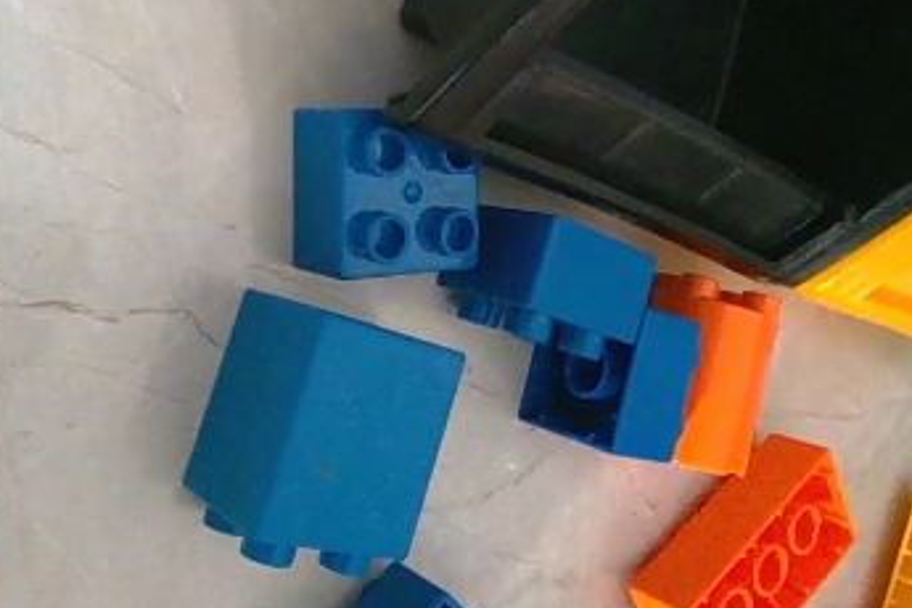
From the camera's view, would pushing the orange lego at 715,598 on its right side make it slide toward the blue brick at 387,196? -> yes
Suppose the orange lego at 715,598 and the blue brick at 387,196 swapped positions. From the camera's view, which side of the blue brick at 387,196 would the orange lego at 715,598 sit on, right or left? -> left
